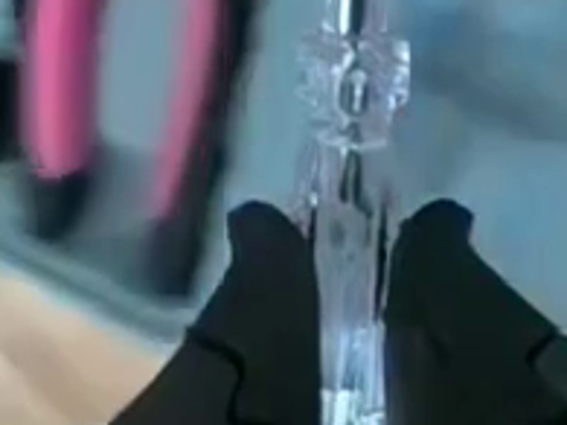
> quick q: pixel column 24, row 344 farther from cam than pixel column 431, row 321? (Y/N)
Y
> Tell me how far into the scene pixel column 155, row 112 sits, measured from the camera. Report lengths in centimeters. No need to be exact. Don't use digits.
twenty centimetres
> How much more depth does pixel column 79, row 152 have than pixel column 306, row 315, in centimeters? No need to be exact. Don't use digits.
thirteen centimetres
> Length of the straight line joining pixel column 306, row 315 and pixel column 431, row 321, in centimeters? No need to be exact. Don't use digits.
one centimetre
